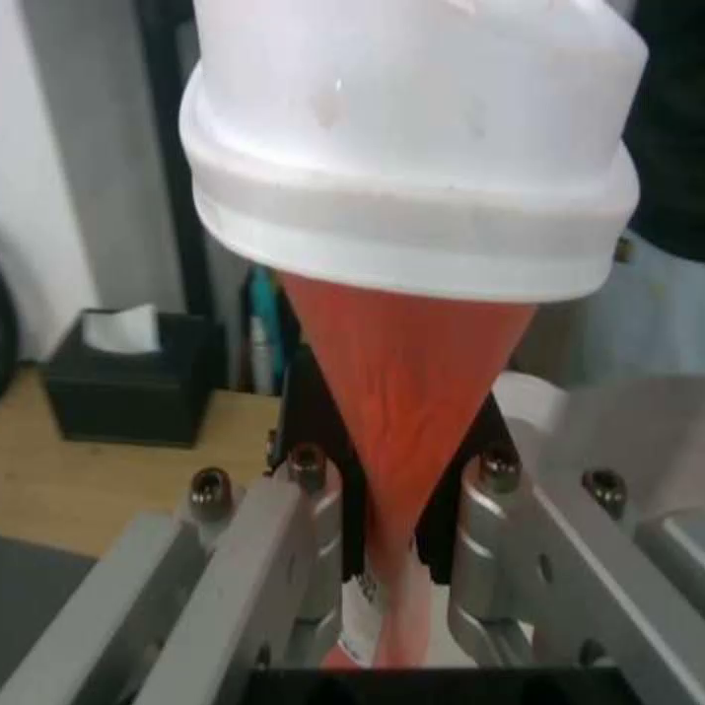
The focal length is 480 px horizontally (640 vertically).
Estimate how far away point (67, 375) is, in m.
0.669
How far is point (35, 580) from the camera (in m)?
0.566
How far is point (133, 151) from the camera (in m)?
0.773
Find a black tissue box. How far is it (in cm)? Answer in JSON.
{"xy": [107, 397], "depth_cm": 66.0}
